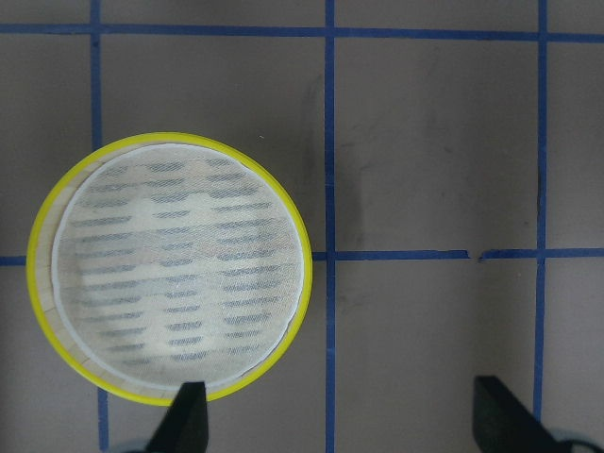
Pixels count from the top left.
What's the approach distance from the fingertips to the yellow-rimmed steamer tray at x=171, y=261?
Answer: Approximately 0.254m
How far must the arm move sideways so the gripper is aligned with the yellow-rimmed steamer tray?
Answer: Left: 0.139m
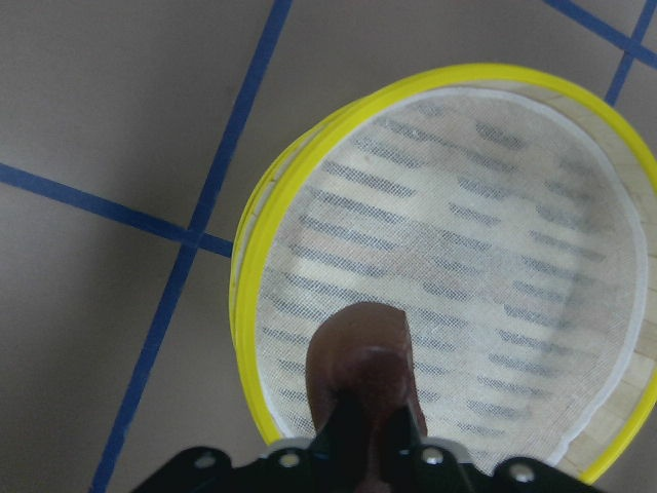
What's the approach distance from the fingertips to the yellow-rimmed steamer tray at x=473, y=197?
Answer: Approximately 0.095m
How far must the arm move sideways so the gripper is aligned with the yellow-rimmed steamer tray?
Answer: Right: 0.062m
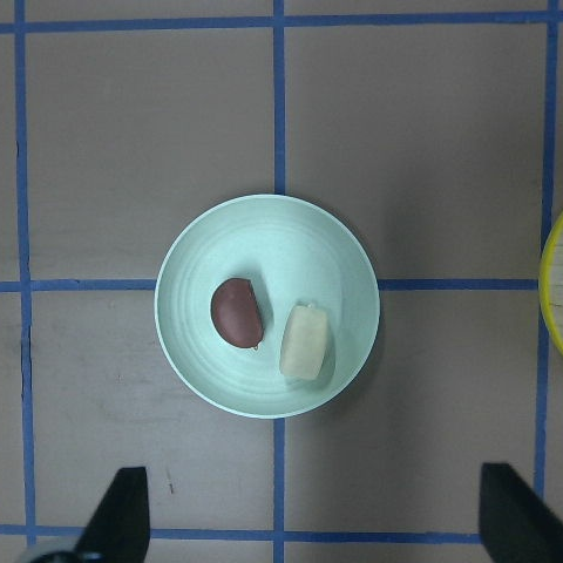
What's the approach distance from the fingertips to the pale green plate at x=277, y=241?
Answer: Approximately 0.347m
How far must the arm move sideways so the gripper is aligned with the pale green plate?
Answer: Left: 0.004m
